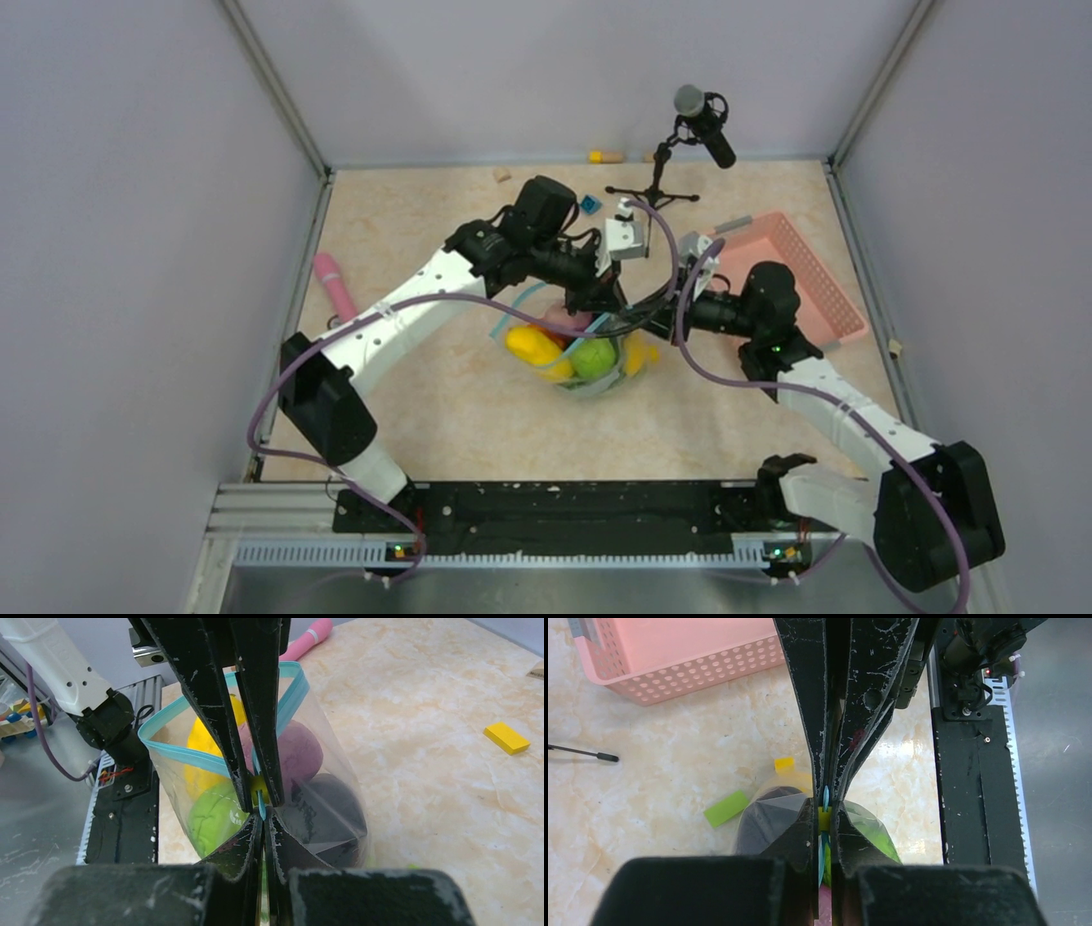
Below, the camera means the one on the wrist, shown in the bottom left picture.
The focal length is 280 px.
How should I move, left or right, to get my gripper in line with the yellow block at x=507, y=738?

Right

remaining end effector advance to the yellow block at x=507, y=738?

About 20.1 cm

